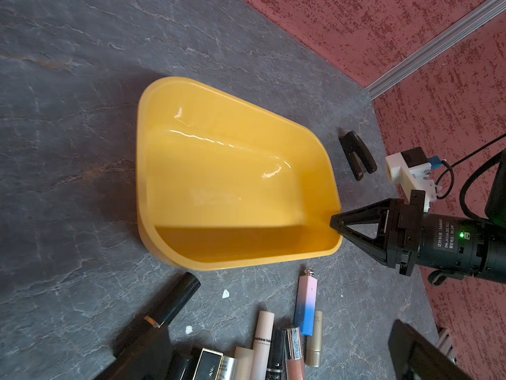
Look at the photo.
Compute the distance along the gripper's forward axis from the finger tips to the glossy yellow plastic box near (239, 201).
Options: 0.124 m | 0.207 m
0.207 m
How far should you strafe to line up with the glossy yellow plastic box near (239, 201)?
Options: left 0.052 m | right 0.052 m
left 0.052 m
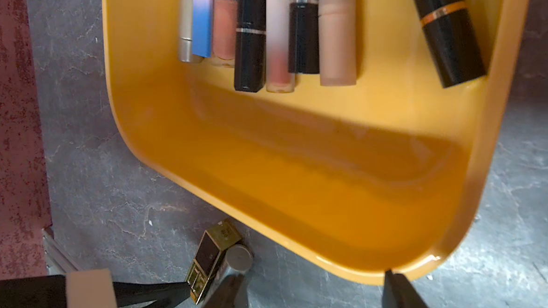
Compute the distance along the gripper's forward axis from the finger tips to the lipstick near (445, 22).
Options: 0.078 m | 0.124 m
0.078 m
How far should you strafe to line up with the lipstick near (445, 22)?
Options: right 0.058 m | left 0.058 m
right 0.058 m
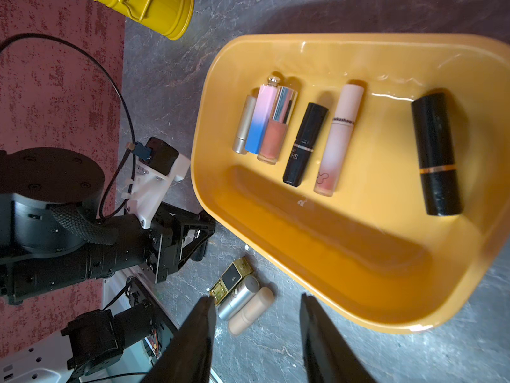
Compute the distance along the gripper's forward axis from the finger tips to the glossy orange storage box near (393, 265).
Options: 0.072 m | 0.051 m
0.072 m
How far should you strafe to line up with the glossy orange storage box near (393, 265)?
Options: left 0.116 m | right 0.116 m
right 0.116 m
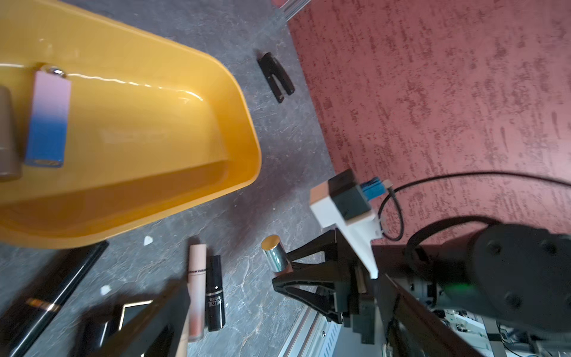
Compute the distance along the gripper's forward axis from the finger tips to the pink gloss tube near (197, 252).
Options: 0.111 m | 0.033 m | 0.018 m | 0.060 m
0.111 m
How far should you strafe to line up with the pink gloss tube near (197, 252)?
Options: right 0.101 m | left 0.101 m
left 0.101 m
